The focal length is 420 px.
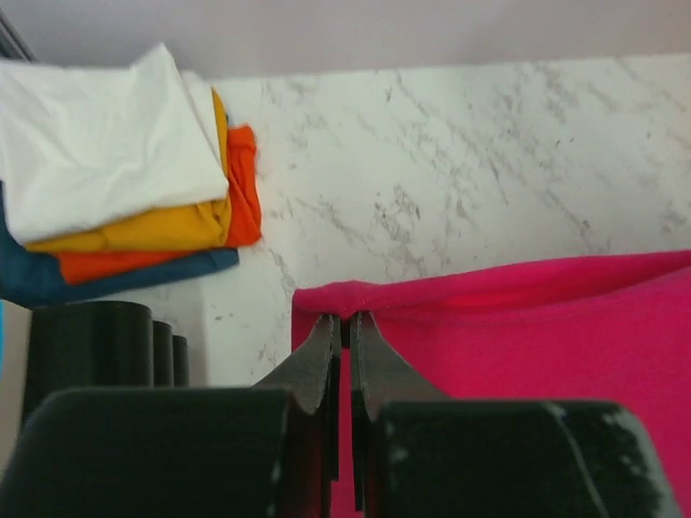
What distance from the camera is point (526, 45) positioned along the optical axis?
0.69 meters

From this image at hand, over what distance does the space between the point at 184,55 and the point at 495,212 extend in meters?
0.49

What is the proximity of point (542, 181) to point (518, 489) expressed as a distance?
67.6 centimetres

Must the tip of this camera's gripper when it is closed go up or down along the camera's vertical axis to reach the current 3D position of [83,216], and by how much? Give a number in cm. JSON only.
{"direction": "up", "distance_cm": 6.4}

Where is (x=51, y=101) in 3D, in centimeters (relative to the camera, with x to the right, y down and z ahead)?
(-33.4, -17.6, 46.5)

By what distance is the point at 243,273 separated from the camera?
527 millimetres

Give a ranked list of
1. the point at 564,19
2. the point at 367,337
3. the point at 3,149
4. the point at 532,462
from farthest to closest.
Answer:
1. the point at 564,19
2. the point at 3,149
3. the point at 367,337
4. the point at 532,462

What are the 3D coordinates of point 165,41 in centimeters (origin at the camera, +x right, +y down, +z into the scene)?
(-25.1, -29.6, 56.6)

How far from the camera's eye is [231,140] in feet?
1.81

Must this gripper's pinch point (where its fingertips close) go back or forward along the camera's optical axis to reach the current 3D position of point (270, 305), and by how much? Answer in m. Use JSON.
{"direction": "forward", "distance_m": 0.366}

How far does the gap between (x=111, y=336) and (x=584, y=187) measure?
64.5 cm

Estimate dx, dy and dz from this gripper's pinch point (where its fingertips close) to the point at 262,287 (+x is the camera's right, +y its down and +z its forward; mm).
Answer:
(-108, 15, 373)

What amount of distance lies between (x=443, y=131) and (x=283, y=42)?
26.8 centimetres

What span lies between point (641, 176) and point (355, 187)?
0.46m

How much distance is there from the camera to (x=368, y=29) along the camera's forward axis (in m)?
0.61

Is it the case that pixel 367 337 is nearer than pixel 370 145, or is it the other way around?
pixel 367 337

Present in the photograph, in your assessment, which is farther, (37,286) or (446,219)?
(446,219)

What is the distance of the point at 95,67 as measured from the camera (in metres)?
0.58

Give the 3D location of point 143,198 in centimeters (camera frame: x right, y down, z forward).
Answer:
(-22.0, -6.6, 44.3)

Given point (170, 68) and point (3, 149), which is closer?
point (3, 149)

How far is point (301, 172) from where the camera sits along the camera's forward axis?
1.944ft

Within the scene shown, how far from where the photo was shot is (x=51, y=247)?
43.9 centimetres

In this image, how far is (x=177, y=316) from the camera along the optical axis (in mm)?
498

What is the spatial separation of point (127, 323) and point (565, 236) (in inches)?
21.87

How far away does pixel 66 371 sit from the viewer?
0.30 m

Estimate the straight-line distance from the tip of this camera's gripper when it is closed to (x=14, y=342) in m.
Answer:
0.26

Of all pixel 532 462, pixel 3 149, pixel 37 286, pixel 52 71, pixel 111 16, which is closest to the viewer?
pixel 532 462
